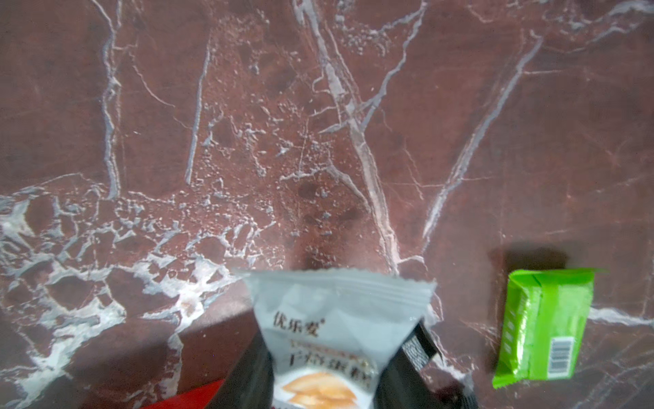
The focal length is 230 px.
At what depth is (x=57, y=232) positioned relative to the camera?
0.129 meters

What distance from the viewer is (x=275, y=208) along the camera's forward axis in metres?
0.131

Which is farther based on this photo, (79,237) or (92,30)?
(79,237)

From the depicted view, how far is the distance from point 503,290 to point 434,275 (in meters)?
0.050

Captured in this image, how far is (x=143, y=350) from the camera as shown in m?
0.148

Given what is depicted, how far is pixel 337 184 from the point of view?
0.426ft

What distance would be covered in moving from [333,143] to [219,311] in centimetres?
11.9

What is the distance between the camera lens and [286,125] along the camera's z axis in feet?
0.400

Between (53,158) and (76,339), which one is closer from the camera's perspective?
(53,158)

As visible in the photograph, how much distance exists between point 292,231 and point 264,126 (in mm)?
56

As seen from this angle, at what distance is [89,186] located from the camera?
12.4 cm

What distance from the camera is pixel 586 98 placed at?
0.126 m

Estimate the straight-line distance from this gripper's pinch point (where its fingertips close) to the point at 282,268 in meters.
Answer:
0.052

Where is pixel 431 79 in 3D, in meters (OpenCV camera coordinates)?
(0.058, -0.059, 0.120)

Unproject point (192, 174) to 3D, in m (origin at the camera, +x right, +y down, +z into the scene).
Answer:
(-0.070, -0.014, 0.125)

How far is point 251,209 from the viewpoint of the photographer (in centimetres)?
13.1

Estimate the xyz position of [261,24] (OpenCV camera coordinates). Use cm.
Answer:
(-2.9, -8.0, 11.1)

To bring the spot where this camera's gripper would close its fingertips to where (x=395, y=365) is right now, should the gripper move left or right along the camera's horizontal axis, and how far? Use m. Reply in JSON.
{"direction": "right", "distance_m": 0.022}

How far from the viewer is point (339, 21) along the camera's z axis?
0.113m

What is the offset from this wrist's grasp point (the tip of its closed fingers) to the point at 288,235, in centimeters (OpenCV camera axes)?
(-2.0, -3.2, 4.0)

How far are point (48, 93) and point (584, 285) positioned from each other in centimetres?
30.9

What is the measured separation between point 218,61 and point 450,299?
7.38 inches

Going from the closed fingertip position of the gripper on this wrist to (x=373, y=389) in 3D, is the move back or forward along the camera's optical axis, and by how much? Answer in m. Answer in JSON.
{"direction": "back", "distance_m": 0.024}

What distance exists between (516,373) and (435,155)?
0.143 m

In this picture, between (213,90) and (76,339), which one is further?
(76,339)
